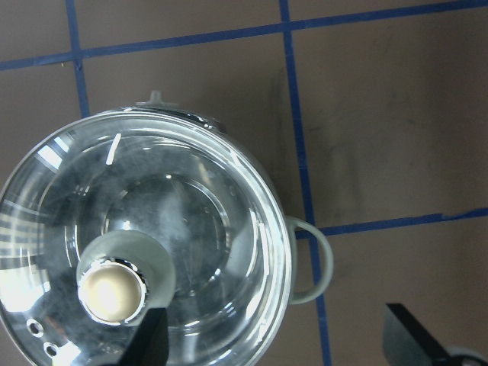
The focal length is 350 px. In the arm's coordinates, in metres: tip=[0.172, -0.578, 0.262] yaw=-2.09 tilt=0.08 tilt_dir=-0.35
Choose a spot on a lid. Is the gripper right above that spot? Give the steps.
Lid: at (148, 173)
Going straight down, the gripper lands at: (263, 250)
Offset right in the picture ≈ -0.104 m
Offset up in the picture ≈ 0.066 m
Picture right, in the arm's axes = (cos(yaw), sin(yaw)) = (cos(-2.09), sin(-2.09)) = (-0.496, -0.868)
Picture up, in the arm's axes = (-sin(yaw), cos(yaw)) = (0.868, -0.496)
Move = offset right × picture right + offset up × picture up = -0.104 × (-0.496, -0.868) + 0.066 × (0.868, -0.496) = (0.109, 0.058) m
Target = tip + move = (0.172, -0.578) + (0.109, 0.058) = (0.281, -0.520) m
Distance to move = √(0.109² + 0.058²) = 0.123 m
Lined up (within 0.02 m)? 0.123 ≥ 0.02, so no
